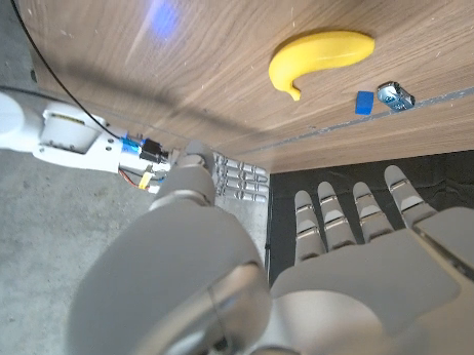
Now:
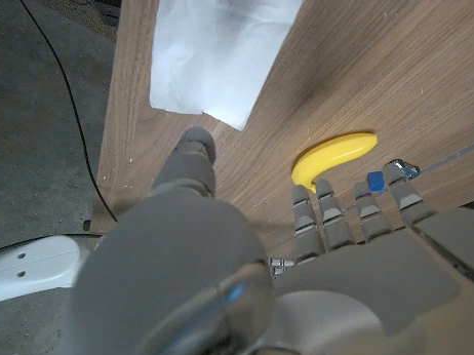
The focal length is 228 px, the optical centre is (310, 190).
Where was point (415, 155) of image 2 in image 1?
[414, 82]
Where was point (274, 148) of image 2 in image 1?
[248, 26]
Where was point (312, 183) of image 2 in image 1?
[293, 86]
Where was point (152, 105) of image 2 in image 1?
out of view
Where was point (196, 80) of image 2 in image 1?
out of view
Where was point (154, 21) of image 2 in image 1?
out of view
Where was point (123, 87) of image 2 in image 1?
out of view
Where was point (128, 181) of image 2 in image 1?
[65, 25]
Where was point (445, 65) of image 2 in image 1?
out of view
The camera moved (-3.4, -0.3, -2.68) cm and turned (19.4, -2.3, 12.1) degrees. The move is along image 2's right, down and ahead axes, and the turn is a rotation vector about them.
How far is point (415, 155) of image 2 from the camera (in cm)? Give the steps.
Same point in image 1: (414, 82)
Lens distortion: small, but non-square pixels can throw off triangulation
Estimated depth ≈ 40.0 cm
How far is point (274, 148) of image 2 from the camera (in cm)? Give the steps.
Same point in image 1: (248, 26)
Lens distortion: small, but non-square pixels can throw off triangulation
Estimated depth ≈ 35.2 cm
